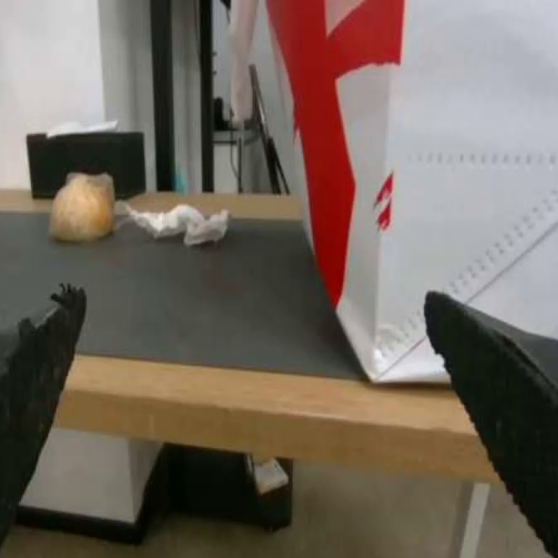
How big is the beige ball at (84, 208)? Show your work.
True span ≈ 7.3 cm
Edges: (52, 207), (112, 209)
Span in the image = √((112 - 52)² + (209 - 207)²) = 60 px
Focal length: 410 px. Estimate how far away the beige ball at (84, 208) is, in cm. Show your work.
Distance from the camera = focal length × true span / span in the image = 410 × 7.3 / 60 = 49.9 cm
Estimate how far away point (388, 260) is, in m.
0.22
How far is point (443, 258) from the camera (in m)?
0.22
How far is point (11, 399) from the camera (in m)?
0.09
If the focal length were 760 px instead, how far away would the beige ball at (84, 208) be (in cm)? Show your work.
Distance from the camera = focal length × true span / span in the image = 760 × 7.3 / 60 = 92.5 cm
